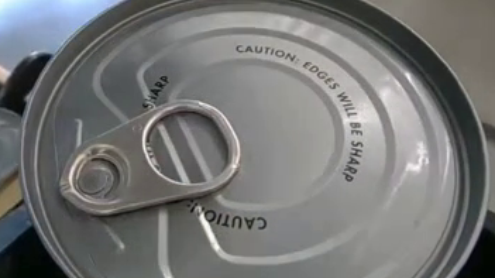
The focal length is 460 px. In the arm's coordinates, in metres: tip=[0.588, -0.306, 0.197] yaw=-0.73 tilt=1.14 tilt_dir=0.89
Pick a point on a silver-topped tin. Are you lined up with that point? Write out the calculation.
Silver-topped tin: at (251, 164)
Going straight down, the gripper lands at: (252, 211)
Gap right in the image: about 0.001 m
Gap up in the image: about -0.007 m (measured in the arm's xy plane; from this camera angle, the point appears above the landing spot)
Image right, in the arm's axes = (cos(yaw), sin(yaw)) = (cos(-0.73), sin(-0.73)) = (0.745, -0.667)
Image up, in the arm's axes = (-sin(yaw), cos(yaw)) = (0.667, 0.745)
Move = gap right * image right + gap up * image up = 0.001 * (0.745, -0.667) + (-0.007) * (0.667, 0.745) = (-0.004, -0.006) m
Target = tip + move = (0.588, -0.306) + (-0.004, -0.006) = (0.584, -0.312) m
Length of the move = sqrt((-0.004)^2 + (-0.006)^2) = 0.007 m
Lined up (within 0.02 m)? 0.007 < 0.02, so yes
